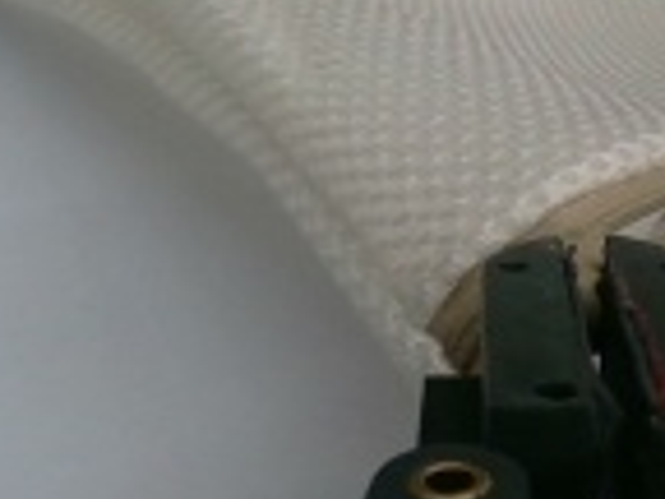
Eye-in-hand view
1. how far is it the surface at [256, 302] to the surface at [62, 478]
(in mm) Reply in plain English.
Looks like 58 millimeters.
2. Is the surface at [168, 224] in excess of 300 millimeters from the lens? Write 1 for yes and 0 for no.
0
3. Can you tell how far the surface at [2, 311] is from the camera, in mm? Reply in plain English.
The depth is 228 millimeters.
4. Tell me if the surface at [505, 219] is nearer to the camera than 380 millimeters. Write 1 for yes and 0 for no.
1
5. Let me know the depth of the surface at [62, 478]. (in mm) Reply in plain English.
Somewhere near 204 millimeters.
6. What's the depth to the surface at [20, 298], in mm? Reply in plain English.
232 millimeters.
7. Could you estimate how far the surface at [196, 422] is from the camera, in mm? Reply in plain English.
Roughly 216 millimeters.
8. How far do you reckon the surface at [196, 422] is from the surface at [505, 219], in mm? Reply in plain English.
The distance is about 91 millimeters.
